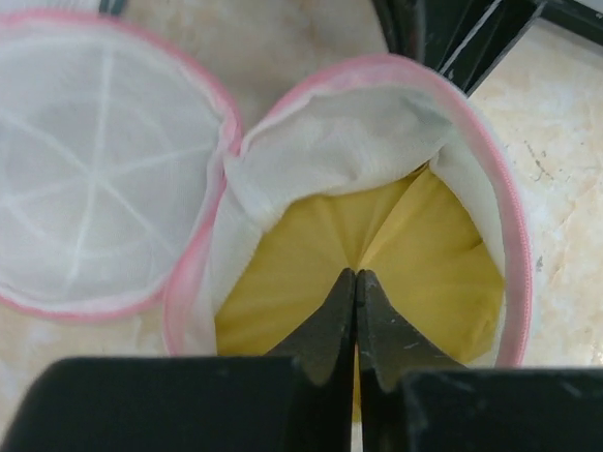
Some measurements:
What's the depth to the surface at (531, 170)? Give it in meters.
0.279 m
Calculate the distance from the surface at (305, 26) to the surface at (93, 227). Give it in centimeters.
17.1 cm
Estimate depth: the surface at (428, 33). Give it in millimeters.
186 mm
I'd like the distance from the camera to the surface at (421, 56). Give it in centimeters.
18.8 cm
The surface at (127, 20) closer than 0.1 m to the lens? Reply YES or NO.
NO
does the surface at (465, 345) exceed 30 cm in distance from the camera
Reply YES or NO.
NO
